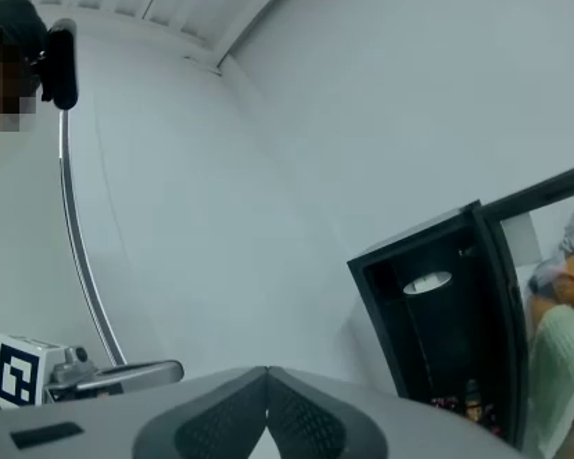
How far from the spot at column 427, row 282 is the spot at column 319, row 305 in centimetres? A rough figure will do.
57 centimeters
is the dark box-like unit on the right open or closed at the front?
It's open at the front, so you can see inside it.
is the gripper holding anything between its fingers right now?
No, nothing visible there.
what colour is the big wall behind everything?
The wall is a pale white-grey.
